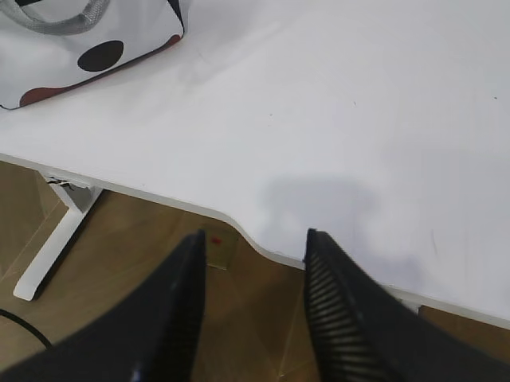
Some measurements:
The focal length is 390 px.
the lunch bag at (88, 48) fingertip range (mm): 390
